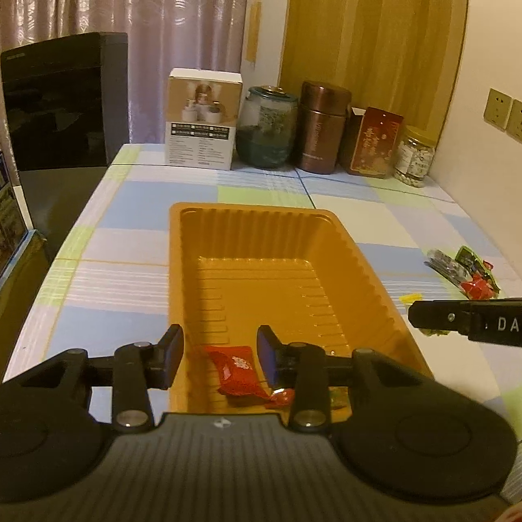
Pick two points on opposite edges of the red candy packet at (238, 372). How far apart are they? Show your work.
Physical span ≈ 3.1 cm
Edges: (218, 381), (253, 367)
Span in the image = √((253 - 218)² + (381 - 367)²) = 38 px
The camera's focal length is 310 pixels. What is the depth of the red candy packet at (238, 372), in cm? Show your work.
Distance from the camera = focal length · physical span / span in the image = 310 · 3.1 / 38 = 25.3 cm
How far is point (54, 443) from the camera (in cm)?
4.7
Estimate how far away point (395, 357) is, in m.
0.236
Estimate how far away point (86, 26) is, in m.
1.037
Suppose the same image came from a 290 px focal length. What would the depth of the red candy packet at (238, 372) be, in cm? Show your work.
Distance from the camera = focal length · physical span / span in the image = 290 · 3.1 / 38 = 23.7 cm
